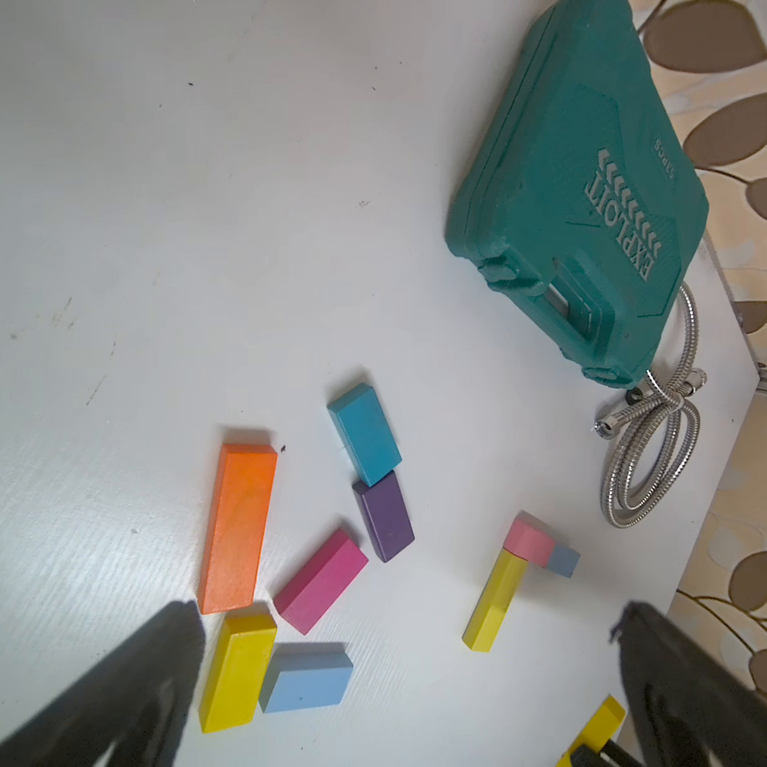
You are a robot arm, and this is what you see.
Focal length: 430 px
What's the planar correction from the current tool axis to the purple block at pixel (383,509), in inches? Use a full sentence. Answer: The sideways and vertical offset from the gripper's axis to the purple block at pixel (383,509) is 0.8 in to the left and 4.9 in down.
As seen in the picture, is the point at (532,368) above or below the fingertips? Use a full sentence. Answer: The point at (532,368) appears above the fingertips in the picture.
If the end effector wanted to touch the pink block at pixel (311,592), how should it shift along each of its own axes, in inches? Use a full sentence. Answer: Using the gripper's own axes, the move from the fingertips to the pink block at pixel (311,592) is 2.6 in to the left, 6.0 in down and 5.1 in forward.
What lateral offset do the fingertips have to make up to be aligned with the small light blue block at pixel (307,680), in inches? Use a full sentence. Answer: The lateral offset of the small light blue block at pixel (307,680) from the gripper fingertips is 2.8 in to the left.
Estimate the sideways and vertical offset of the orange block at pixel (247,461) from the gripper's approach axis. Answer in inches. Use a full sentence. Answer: In the tool frame, pointing the fingers straight at the orange block at pixel (247,461) calls for a shift of 3.6 in to the left and 2.2 in down.
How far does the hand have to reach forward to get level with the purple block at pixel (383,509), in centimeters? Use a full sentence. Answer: Along the tool axis, the purple block at pixel (383,509) sits beyond the tool tip by 17.1 cm.
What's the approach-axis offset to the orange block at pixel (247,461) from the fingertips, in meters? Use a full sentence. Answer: The axial distance from the jaws to the orange block at pixel (247,461) is 0.131 m.
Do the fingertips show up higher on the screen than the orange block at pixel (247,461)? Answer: No.
